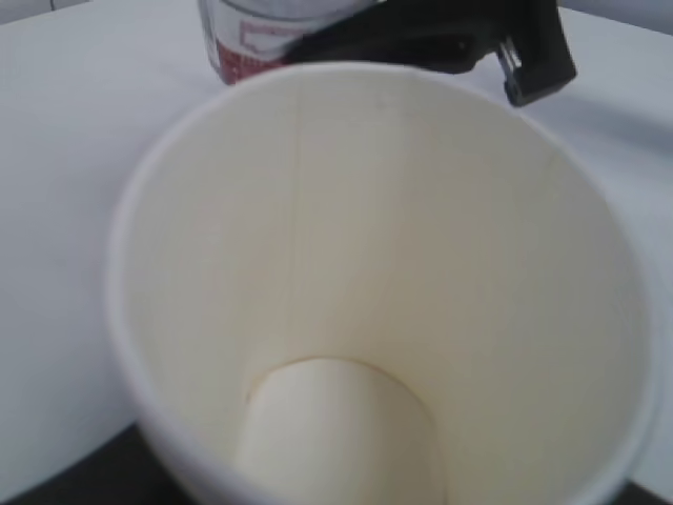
<question>Could you estimate how far the spot at pixel column 74, row 194 is from the camera in inches? Format: JSON</question>
<answer>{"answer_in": 9.4}</answer>
<question>So how far away from us is the spot at pixel column 8, row 470 in this picture in inches? Format: JSON</question>
<answer>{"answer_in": 5.6}</answer>
<question>please estimate depth for the spot at pixel column 587, row 55
Measure in inches. Format: JSON</question>
<answer>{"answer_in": 18.2}</answer>
<question>If I'm looking through this camera, how far away is the spot at pixel column 665, row 435 in inches? Format: JSON</question>
<answer>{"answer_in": 6.7}</answer>
<question>Which of the spot at pixel column 27, row 448 and the spot at pixel column 542, row 119 is the camera farther from? Format: JSON</question>
<answer>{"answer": "spot at pixel column 542, row 119"}</answer>
<question>Say the depth of the spot at pixel column 31, row 211. Measure in inches. Format: JSON</question>
<answer>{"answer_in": 8.9}</answer>
